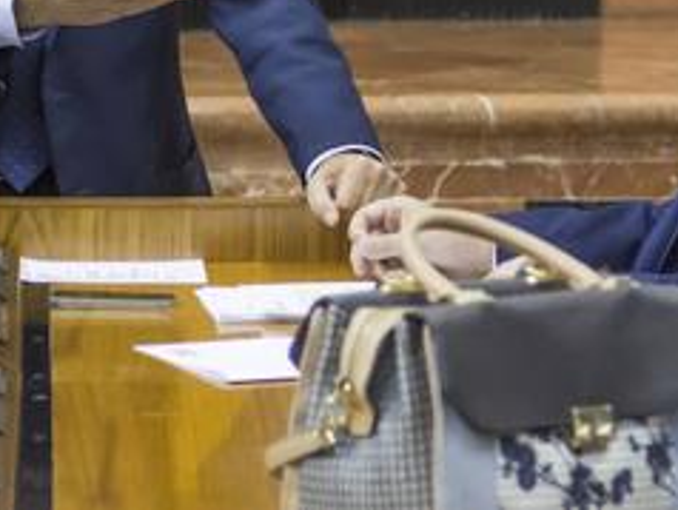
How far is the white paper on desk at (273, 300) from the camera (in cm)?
497.7
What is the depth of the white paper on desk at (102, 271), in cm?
520.8
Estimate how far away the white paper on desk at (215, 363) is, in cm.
460.4
